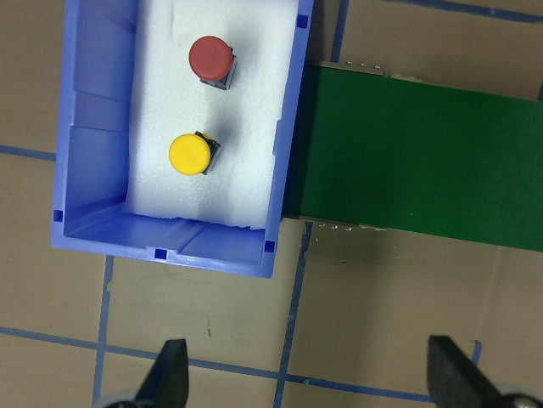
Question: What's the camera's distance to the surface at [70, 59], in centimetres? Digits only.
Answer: 33.0

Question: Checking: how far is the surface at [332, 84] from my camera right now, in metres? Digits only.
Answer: 0.384

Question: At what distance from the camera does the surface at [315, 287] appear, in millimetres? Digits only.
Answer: 487

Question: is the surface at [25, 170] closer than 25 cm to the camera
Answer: No

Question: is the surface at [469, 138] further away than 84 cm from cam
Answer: No

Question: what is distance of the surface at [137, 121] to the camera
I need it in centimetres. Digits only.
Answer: 43.3

